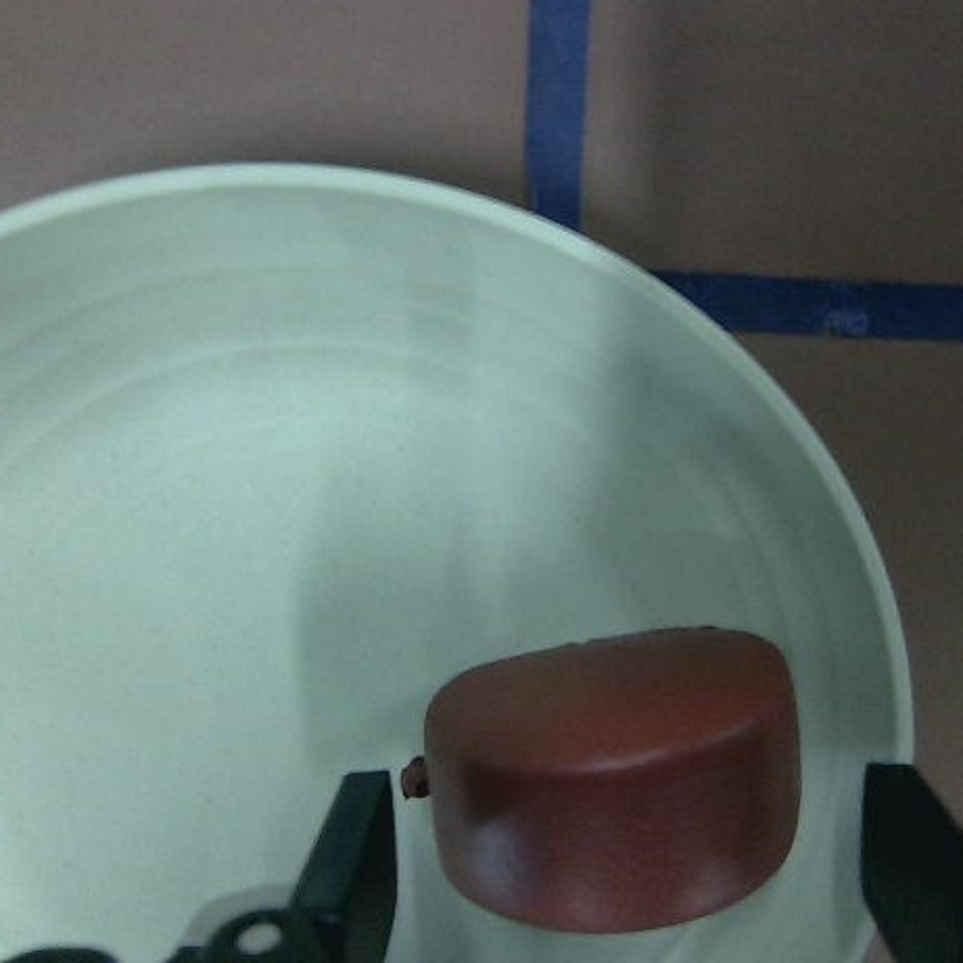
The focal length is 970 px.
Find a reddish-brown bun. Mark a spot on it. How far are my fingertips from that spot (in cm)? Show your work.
Where the fingertips would meet: pixel (623, 812), depth ~ 16.0 cm
Reddish-brown bun: pixel (617, 778), depth ~ 13.9 cm
Forward = object depth - fingertip depth = 13.9 - 16.0 = -2.1 cm
Right of the fingertips ~ -0.3 cm
Down from the fingertips ~ -1.2 cm
Straight-line distance = sqrt(forward**2 + right**2 + down**2) = sqrt((-2.1)**2 + (-0.3)**2 + (-1.2)**2) = 2.4 cm
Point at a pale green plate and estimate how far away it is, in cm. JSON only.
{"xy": [186, 483], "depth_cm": 16.0}
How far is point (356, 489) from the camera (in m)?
0.16
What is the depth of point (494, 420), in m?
0.16
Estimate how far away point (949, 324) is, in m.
0.17
